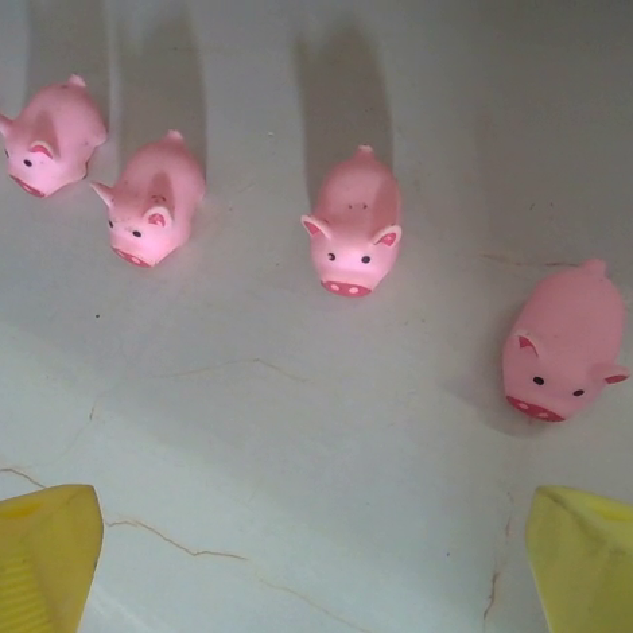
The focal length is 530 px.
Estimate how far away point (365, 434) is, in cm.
17.7
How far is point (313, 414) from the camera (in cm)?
18.1
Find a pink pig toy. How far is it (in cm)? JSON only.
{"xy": [353, 225], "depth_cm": 17.2}
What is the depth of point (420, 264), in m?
0.192
